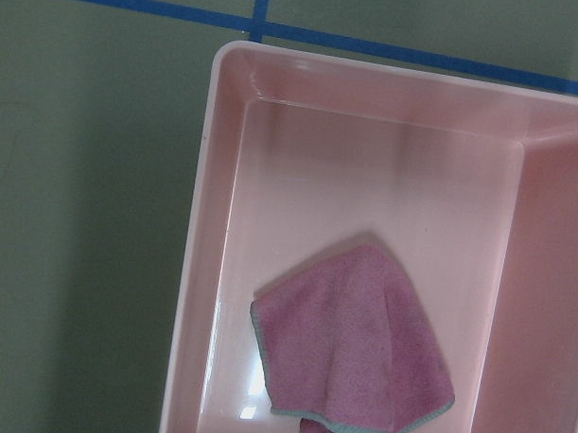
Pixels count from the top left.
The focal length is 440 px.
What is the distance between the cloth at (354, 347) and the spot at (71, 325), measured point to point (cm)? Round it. Looks like 22 cm.
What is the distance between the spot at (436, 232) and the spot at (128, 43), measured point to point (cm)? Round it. Looks like 28 cm.
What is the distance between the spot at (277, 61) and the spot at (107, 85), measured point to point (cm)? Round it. Looks like 16 cm.
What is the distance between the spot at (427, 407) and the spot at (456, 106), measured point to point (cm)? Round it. Looks like 23 cm.
